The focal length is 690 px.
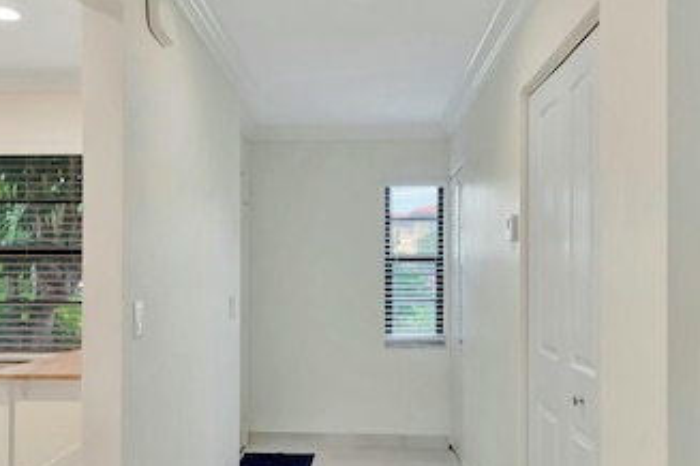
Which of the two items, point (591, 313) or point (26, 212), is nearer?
point (591, 313)

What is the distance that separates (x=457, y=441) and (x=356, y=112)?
99.7 inches

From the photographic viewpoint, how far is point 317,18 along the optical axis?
3.19 metres

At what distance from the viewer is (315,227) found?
560 centimetres

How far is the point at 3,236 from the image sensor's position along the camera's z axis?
4.32 m

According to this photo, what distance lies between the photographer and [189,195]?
3005 millimetres

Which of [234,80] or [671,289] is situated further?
[234,80]

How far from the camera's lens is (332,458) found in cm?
509

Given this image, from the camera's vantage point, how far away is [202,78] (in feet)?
10.8

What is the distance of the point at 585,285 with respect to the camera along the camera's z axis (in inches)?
89.9

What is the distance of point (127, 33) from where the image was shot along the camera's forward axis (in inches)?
87.0

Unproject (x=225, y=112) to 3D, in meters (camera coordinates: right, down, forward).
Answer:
(-0.69, -0.66, 3.88)

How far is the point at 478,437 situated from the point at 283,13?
2636mm

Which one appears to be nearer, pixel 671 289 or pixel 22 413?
pixel 671 289

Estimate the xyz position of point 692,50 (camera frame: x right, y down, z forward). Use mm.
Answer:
(759, -401, 1570)

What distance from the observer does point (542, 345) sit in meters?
2.79

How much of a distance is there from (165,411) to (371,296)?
121 inches

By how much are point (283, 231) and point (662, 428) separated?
14.0 feet

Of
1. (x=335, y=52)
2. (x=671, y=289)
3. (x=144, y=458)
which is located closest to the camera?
(x=671, y=289)

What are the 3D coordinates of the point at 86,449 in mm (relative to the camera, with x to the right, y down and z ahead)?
(-824, 682, 2098)

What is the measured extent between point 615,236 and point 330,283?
3.81 m

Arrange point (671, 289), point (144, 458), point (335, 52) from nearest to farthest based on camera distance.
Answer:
point (671, 289)
point (144, 458)
point (335, 52)

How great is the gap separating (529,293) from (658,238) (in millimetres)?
1426
